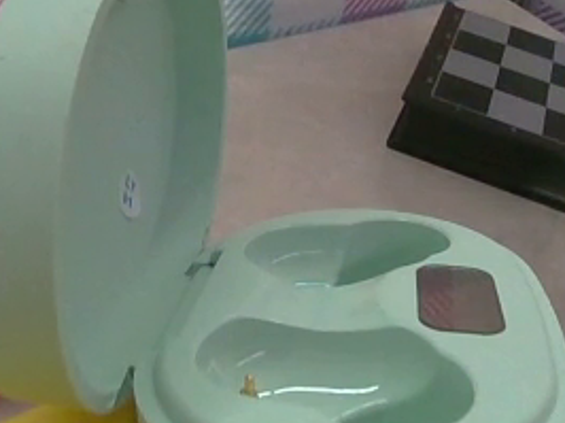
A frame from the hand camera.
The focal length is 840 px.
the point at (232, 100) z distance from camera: 59 cm.
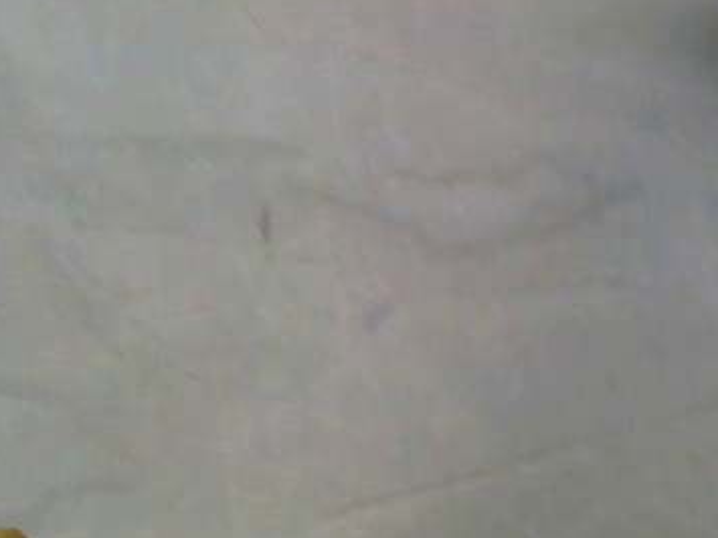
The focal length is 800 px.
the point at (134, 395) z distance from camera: 19 cm.
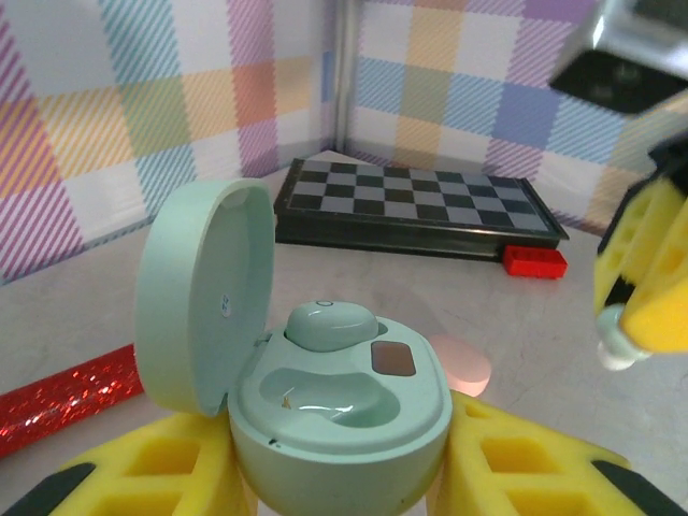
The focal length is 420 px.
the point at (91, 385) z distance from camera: 30 cm.
